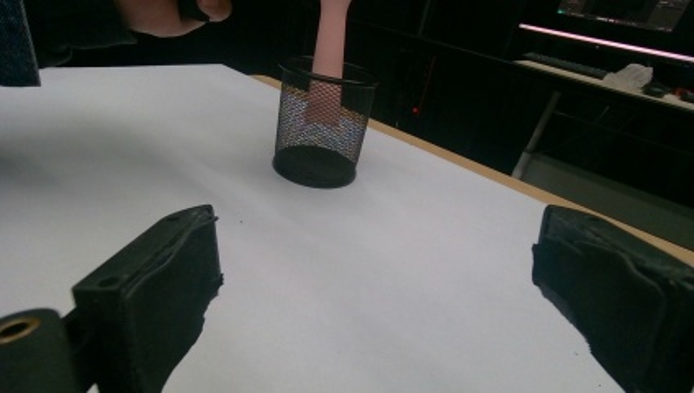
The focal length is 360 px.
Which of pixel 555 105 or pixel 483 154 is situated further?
pixel 483 154

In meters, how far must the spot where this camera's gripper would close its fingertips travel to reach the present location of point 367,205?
0.20

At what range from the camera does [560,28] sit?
1383mm

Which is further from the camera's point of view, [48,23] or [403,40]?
[403,40]

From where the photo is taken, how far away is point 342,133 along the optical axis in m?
0.30

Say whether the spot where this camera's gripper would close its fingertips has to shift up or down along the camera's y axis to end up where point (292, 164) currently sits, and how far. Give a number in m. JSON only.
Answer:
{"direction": "up", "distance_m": 0.035}

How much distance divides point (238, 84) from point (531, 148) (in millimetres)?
1406

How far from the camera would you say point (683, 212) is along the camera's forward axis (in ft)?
4.58

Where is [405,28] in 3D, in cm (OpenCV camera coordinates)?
(30.7, -87.2, 184.4)

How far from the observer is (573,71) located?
1.27 metres

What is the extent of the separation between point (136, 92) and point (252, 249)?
0.34 meters

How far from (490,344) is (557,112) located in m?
1.60

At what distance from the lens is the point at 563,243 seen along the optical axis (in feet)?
0.26

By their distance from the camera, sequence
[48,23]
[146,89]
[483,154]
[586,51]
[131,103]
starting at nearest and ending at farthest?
[48,23] → [131,103] → [146,89] → [586,51] → [483,154]

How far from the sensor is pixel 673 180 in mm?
1408

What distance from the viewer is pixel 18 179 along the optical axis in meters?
0.25

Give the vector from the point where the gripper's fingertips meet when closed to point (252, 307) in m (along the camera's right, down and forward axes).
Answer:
(-0.059, 0.054, 0.081)

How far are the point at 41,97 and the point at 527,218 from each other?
52.5cm

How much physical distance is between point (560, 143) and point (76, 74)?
1.73 meters

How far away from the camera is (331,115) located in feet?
0.96

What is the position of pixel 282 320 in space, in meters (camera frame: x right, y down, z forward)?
(-0.034, 0.066, 0.190)

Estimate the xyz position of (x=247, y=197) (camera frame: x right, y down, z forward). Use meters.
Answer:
(-0.079, 0.001, 0.288)

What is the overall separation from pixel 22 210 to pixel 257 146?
0.652 feet

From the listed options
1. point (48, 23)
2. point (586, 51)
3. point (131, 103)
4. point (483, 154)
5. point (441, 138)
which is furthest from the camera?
point (441, 138)

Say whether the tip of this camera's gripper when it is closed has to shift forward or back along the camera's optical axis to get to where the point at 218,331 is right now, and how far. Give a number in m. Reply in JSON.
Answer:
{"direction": "forward", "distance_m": 0.063}

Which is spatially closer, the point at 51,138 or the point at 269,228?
the point at 269,228

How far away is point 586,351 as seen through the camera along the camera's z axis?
21.2 centimetres
